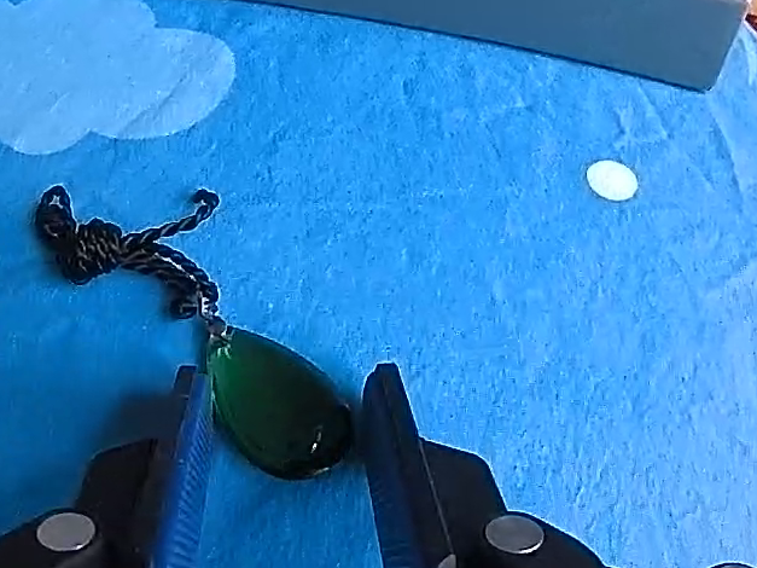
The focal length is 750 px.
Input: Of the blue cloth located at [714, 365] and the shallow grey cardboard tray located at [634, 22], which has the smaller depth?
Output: The blue cloth is closer.
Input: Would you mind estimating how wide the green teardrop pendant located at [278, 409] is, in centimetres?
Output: Roughly 2.0 centimetres.
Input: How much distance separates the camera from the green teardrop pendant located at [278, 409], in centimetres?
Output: Close to 12.7 centimetres.
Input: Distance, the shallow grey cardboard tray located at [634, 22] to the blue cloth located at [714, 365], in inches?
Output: 3.6 inches or so.
